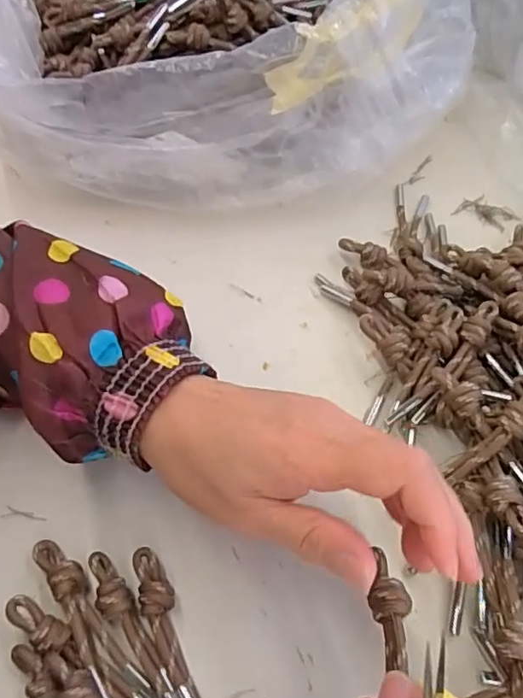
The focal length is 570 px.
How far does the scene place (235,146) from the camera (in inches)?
14.77

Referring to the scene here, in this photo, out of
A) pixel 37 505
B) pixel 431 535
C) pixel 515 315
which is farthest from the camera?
pixel 515 315

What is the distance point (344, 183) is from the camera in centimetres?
40.7

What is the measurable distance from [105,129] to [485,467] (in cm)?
31.6

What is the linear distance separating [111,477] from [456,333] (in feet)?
0.676

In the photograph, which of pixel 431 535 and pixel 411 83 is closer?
pixel 431 535

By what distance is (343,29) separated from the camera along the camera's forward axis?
1.144 ft

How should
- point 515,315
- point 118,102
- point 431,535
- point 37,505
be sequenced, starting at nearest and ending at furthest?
point 431,535 → point 37,505 → point 515,315 → point 118,102

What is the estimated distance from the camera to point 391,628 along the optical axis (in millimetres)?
217

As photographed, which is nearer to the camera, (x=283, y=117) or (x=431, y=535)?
(x=431, y=535)

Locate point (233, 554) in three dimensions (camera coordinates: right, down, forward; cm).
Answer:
(-1.4, 10.2, 28.0)

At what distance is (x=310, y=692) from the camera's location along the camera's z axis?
0.803 ft

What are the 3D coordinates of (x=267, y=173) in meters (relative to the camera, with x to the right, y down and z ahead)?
(0.003, -0.119, 0.400)

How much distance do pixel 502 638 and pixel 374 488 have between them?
9.6cm

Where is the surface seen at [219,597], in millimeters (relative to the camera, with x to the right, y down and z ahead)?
(-20, 119, 269)

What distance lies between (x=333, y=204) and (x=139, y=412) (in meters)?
0.236

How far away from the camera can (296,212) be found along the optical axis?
40.8cm

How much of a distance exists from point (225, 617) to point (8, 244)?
21.4 centimetres

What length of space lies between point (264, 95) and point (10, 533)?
0.299 metres

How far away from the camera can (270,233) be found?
40.7 cm

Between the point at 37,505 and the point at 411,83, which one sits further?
the point at 411,83

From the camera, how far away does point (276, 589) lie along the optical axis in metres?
0.271

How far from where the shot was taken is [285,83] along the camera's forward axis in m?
0.371
